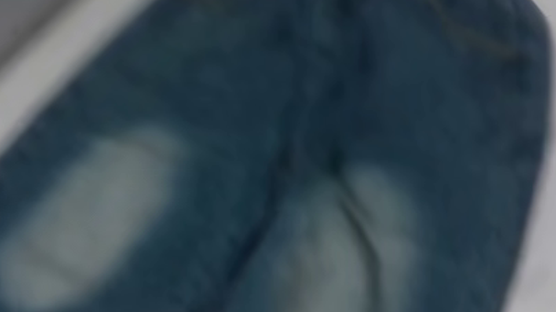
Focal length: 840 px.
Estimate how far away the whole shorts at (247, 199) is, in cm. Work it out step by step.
True size ≈ 31.8 cm
Edges: (31, 124), (505, 289)
Apparent size = √((505 - 31)² + (289 - 124)²) = 502 px
Depth = focal length × true size / apparent size = 840 × 31.8 / 502 = 53.2 cm
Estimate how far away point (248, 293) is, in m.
0.480
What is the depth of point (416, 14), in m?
0.560
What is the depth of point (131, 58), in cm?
57.1
